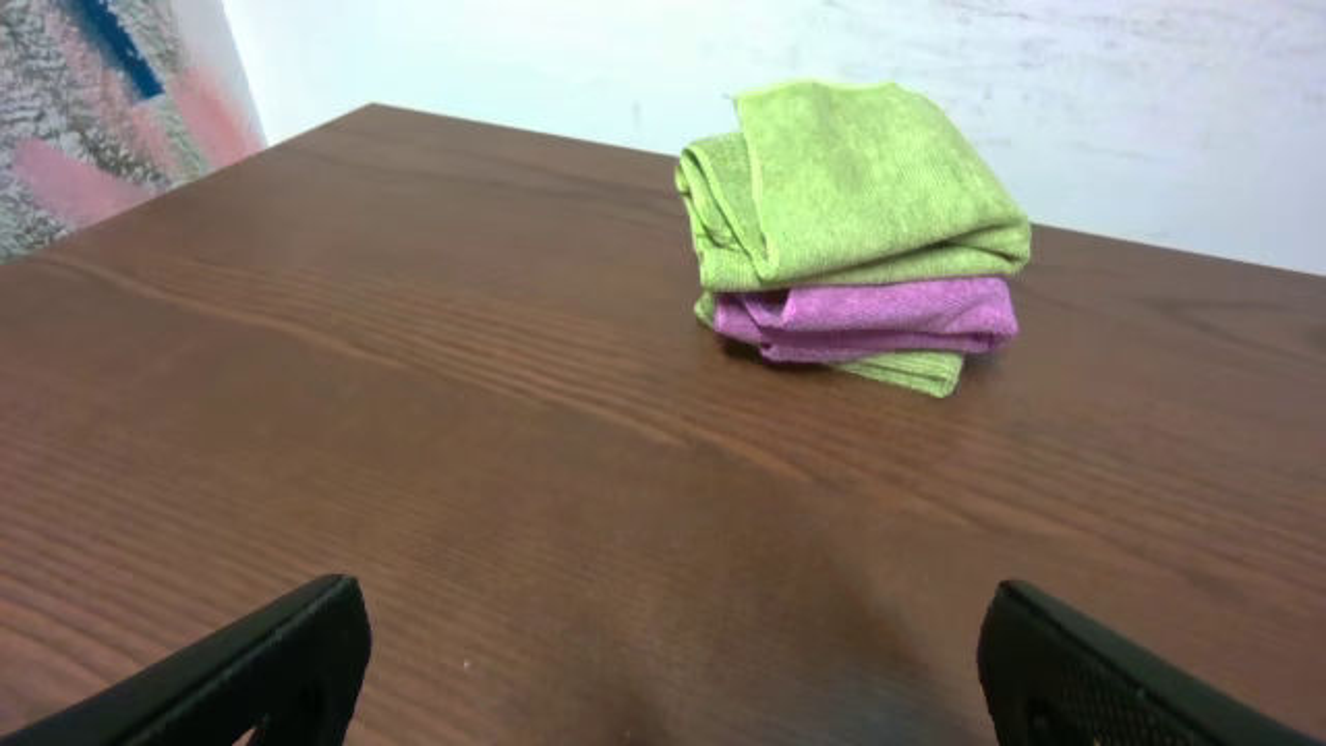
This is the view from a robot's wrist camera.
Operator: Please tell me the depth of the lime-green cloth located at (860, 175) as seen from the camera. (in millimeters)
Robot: about 327 mm
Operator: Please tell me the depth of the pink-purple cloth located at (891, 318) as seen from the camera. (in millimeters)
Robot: about 326 mm
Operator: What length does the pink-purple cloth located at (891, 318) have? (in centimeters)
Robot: about 14.8 cm
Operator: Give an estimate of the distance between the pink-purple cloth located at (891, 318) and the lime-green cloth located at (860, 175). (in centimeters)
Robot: about 7.1 cm
